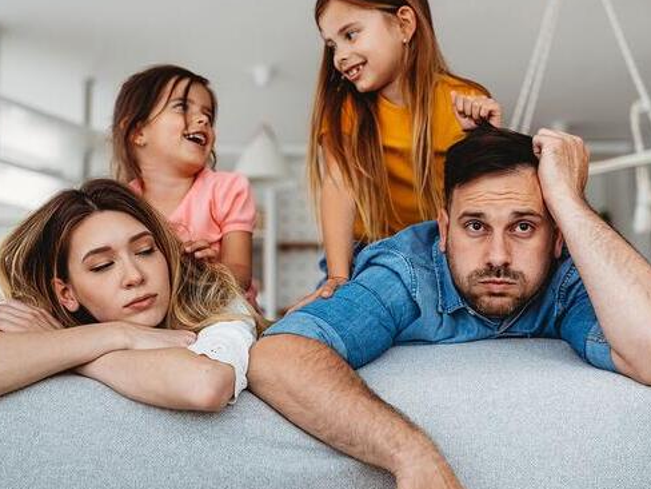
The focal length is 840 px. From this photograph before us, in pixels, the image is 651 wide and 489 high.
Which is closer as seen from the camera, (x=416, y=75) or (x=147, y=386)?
(x=147, y=386)

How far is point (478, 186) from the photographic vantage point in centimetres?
135

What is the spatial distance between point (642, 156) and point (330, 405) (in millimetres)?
1765

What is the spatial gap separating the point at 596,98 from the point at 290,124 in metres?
1.82

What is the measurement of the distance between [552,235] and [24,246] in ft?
2.84

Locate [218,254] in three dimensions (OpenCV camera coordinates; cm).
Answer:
(-24, 2, 184)

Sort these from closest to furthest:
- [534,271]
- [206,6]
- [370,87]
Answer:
[534,271], [370,87], [206,6]

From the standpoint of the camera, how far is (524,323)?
1413 millimetres

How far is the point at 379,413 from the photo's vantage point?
1053mm

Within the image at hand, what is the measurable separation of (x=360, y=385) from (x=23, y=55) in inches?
139

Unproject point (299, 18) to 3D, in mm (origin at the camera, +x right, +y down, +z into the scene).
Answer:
(-116, -1005, 3774)

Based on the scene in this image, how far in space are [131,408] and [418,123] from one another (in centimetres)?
87

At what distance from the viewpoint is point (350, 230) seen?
67.8 inches

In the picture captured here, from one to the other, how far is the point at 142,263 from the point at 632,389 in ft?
2.56

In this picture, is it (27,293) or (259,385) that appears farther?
(27,293)

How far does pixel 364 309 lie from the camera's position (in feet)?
4.16

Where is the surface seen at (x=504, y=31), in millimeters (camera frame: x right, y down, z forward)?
(834, -988, 3945)

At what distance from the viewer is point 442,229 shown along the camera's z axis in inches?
55.7

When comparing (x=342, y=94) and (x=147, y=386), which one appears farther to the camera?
(x=342, y=94)

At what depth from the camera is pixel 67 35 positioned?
391cm

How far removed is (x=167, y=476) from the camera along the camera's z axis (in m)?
1.07

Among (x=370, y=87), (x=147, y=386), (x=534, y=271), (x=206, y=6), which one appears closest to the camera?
(x=147, y=386)

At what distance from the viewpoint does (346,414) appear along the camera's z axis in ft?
3.48
